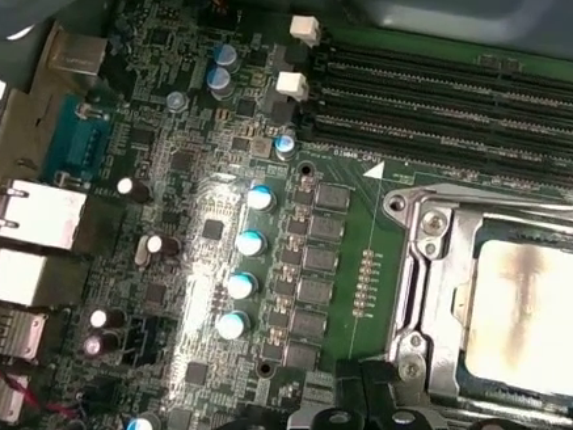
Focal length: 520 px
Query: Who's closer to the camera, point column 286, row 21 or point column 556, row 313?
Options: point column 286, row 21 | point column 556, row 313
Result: point column 556, row 313
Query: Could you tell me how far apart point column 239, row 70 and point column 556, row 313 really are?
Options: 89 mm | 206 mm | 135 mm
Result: 135 mm
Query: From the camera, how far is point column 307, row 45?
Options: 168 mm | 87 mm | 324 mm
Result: 168 mm
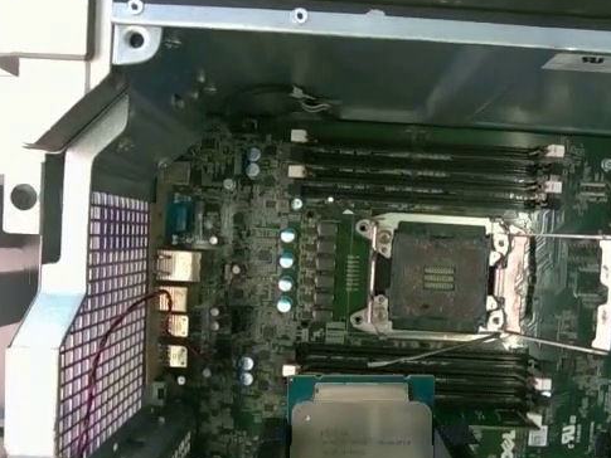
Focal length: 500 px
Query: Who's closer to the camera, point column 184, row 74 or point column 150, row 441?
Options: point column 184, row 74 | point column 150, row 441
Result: point column 184, row 74
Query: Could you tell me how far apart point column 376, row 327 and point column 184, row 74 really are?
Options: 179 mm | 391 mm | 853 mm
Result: 179 mm
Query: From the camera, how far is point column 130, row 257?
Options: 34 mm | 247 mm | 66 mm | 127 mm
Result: 247 mm
